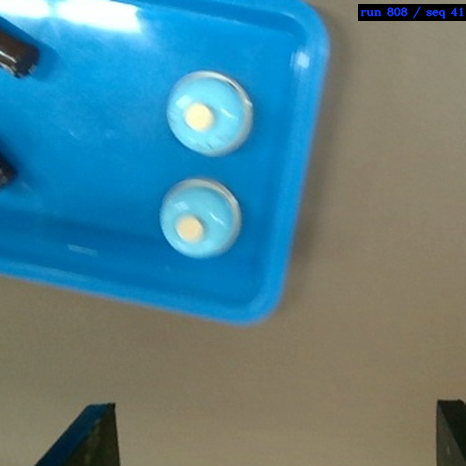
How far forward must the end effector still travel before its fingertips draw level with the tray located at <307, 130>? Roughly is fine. I'd say 26 cm.
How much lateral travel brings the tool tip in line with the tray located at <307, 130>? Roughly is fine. That's 1 cm right.
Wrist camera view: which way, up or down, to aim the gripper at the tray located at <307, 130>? It has to go up to point at the tray located at <307, 130>.
